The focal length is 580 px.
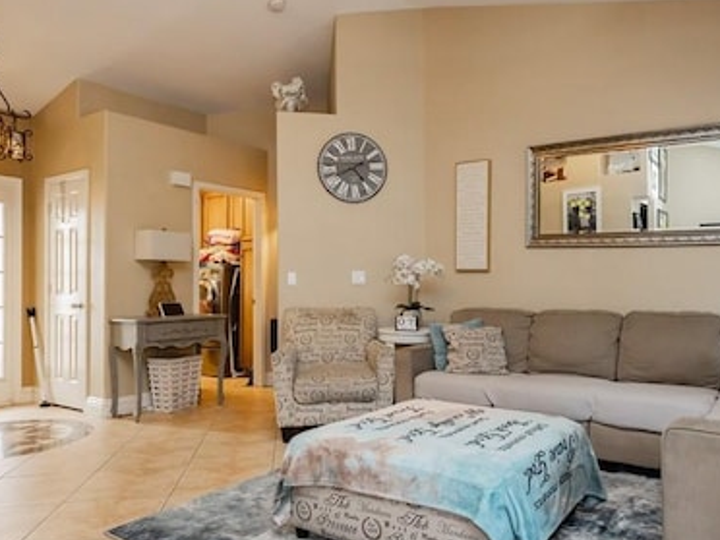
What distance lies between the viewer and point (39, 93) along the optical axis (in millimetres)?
5527

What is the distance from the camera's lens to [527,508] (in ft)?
6.42

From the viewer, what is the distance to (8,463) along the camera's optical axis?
3.65 m

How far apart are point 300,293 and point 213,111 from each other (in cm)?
280

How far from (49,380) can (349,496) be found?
4.31 metres

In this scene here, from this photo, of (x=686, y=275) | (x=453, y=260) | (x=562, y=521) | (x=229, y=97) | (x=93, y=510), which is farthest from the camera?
(x=229, y=97)

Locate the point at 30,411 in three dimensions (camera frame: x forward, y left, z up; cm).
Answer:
(525, 286, -125)

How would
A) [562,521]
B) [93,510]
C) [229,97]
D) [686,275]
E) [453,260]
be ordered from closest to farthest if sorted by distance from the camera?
1. [562,521]
2. [93,510]
3. [686,275]
4. [453,260]
5. [229,97]

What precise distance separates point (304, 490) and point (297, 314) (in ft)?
7.25

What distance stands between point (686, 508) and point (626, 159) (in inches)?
112

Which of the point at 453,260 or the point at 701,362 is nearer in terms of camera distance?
the point at 701,362

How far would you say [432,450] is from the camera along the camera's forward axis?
2.12 meters

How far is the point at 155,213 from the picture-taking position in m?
5.38

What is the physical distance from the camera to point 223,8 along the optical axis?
15.3ft

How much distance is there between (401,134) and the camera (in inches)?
188

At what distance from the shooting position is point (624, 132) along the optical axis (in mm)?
3893

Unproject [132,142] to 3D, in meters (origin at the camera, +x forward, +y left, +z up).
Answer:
(5.22, 1.94, 1.09)

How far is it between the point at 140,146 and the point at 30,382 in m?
2.48

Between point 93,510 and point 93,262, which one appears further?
point 93,262

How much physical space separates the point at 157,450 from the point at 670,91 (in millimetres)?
4156

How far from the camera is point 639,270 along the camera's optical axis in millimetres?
3813

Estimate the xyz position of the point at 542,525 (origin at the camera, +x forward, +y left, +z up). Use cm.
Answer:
(207, -69, -96)

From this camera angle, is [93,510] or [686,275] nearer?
[93,510]
